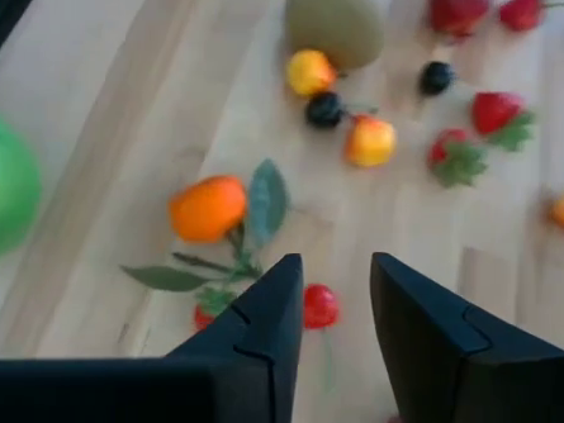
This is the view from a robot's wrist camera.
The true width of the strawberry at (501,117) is 39 mm.
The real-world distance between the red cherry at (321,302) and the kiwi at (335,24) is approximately 172 mm.
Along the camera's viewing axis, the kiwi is 262 mm out.
